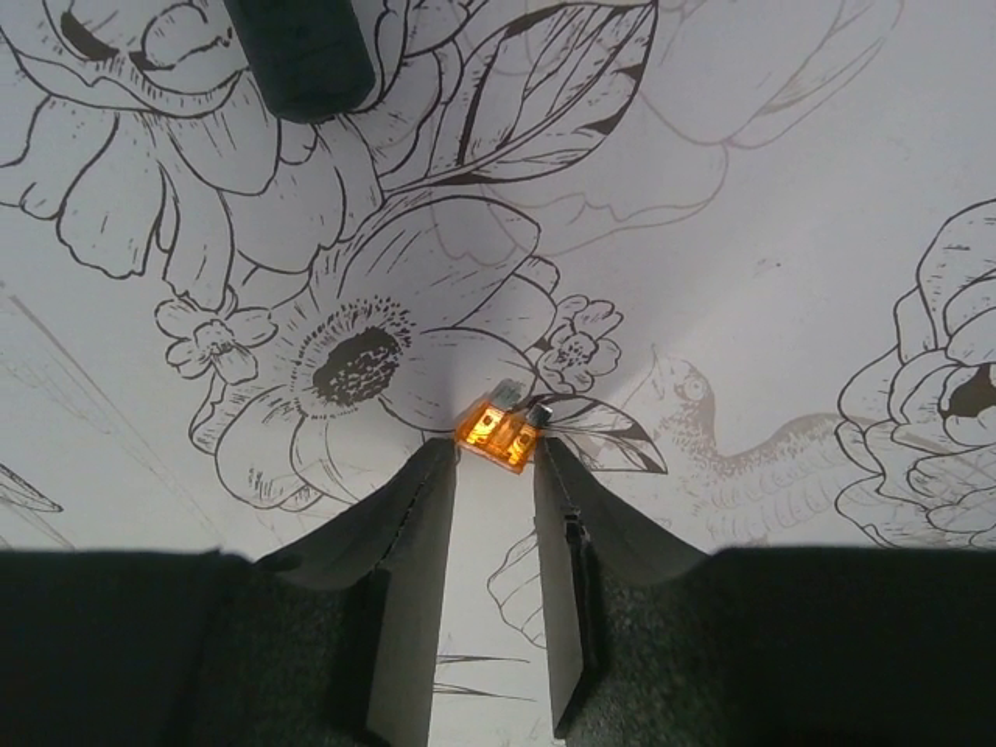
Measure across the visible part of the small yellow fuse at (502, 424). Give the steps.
True span ≈ 1.8 cm
Endpoints: (487, 456), (520, 389)
Span in pixels = √((520 - 487)² + (456 - 389)²) = 75 px
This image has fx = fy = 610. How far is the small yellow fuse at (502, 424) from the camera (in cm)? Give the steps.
Distance = focal length · true span / span in pixels = 610 · 1.8 / 75 = 14.6 cm
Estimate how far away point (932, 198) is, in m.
0.126
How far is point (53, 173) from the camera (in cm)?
11.2
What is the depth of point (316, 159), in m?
0.114
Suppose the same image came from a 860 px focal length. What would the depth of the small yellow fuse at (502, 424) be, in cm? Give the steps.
Distance = focal length · true span / span in pixels = 860 · 1.8 / 75 = 20.6 cm
